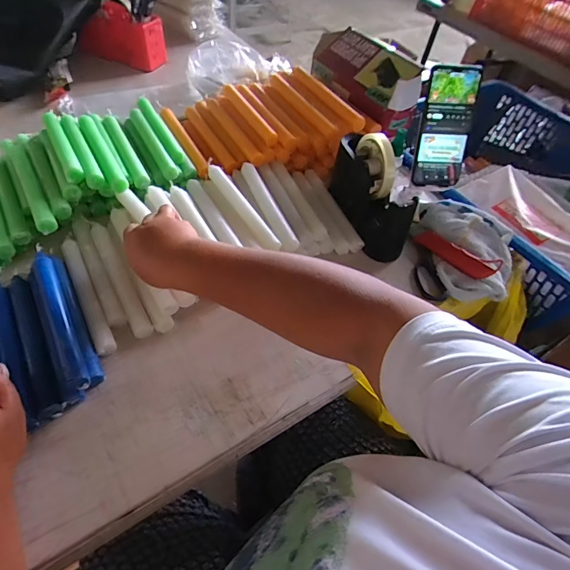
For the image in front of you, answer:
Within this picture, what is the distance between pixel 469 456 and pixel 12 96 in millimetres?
985

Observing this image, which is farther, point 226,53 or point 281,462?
point 226,53

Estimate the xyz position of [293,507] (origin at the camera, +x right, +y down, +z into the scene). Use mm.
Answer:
(7, 171, 296)

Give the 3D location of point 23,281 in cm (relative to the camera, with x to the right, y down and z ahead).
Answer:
(-33.3, -0.5, 48.8)

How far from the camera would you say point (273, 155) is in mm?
645

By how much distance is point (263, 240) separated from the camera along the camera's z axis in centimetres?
51.2

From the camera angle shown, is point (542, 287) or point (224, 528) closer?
point (224, 528)

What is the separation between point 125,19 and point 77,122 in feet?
1.357

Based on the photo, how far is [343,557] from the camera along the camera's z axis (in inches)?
9.08

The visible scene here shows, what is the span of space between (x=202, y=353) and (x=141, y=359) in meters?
0.069

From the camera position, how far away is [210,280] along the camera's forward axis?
0.365 metres

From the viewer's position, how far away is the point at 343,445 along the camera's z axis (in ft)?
1.803

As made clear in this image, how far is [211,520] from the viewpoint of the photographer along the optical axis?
54.6cm

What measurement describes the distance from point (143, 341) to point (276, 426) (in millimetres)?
186

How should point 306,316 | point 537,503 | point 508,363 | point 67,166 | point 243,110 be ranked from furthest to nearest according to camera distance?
point 243,110, point 67,166, point 306,316, point 508,363, point 537,503

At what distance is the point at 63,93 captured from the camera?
76.9cm

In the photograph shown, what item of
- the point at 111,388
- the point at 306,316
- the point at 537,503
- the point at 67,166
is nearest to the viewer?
the point at 537,503

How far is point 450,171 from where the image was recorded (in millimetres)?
592

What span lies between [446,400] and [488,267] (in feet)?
1.134

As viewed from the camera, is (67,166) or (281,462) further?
(281,462)

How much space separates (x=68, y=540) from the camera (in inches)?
13.36

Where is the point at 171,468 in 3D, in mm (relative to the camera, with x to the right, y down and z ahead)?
(-113, 182, 382)

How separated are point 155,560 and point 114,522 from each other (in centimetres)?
16.7
